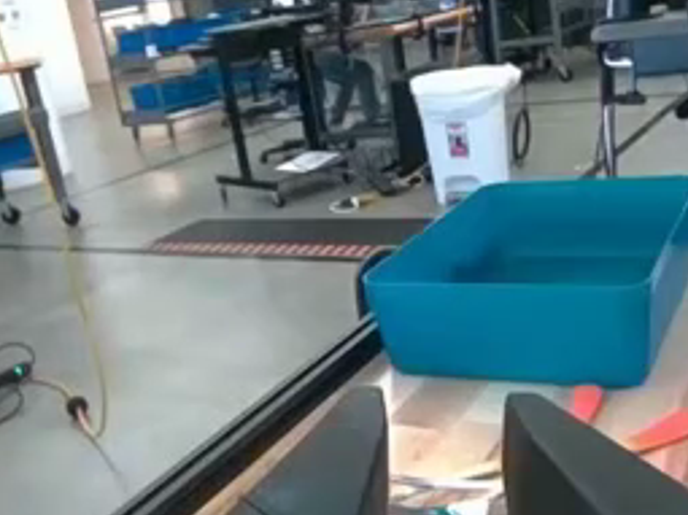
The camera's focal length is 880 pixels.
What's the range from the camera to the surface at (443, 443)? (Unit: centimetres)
About 48.9 cm

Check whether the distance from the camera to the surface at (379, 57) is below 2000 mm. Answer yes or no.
No

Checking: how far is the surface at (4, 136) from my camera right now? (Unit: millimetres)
About 5062 mm

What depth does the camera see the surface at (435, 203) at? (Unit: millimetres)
About 4311 mm

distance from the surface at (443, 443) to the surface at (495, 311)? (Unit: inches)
About 3.6 in

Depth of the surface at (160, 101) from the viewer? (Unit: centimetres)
About 537.6 cm

